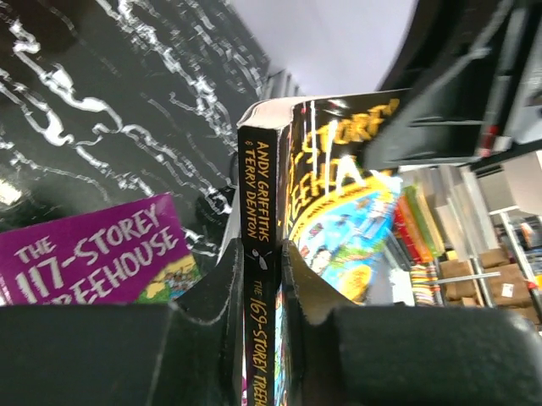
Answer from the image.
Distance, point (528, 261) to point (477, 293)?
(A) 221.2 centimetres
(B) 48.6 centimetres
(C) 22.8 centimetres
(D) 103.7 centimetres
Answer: (B) 48.6 centimetres
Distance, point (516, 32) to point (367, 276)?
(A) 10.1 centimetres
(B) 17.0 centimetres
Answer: (B) 17.0 centimetres
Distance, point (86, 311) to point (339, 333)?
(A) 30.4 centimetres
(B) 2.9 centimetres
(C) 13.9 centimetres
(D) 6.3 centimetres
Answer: (B) 2.9 centimetres
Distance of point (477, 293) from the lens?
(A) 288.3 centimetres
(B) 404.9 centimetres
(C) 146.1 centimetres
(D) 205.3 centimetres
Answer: (A) 288.3 centimetres
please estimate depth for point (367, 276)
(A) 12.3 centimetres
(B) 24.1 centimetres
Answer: (B) 24.1 centimetres
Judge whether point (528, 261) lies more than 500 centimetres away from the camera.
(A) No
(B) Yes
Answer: (A) No
